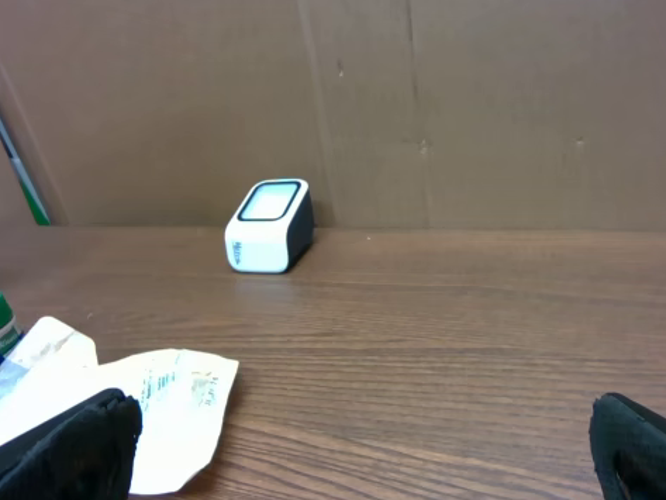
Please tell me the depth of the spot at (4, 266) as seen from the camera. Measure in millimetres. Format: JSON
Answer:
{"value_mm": 784}
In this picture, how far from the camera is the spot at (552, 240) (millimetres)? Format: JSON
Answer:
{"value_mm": 548}
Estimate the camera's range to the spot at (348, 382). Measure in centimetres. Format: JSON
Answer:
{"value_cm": 38.5}
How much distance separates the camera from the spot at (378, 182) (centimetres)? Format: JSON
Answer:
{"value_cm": 64.9}
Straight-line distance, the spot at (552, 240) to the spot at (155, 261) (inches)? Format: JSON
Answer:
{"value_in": 22.0}
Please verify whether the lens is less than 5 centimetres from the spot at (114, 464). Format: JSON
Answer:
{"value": false}
